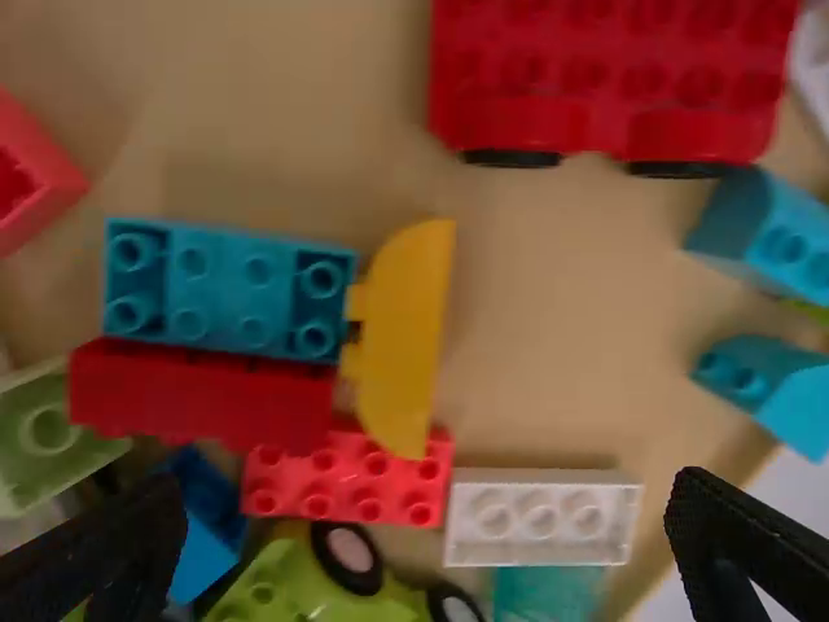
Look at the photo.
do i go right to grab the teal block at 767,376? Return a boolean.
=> true
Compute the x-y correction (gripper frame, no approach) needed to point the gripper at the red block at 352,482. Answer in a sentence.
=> The in-plane displacement from the gripper axis to the red block at 352,482 amounts to 24 mm to the left and 46 mm down.
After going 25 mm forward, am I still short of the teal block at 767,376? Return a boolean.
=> true
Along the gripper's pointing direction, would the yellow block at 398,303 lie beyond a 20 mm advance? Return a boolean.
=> true
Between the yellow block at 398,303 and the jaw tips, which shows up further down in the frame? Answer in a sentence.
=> The jaw tips are further down in the frame.
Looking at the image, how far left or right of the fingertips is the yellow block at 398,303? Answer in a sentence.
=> Lining my fingers up with the yellow block at 398,303 takes a sideways move of 7 mm to the left.
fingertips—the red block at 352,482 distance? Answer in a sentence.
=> The distance from the fingertips to the red block at 352,482 is 73 mm.
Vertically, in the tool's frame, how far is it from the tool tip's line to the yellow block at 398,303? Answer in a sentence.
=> In the end effector's frame, the yellow block at 398,303's up/down displacement from the approach line is 18 mm up.
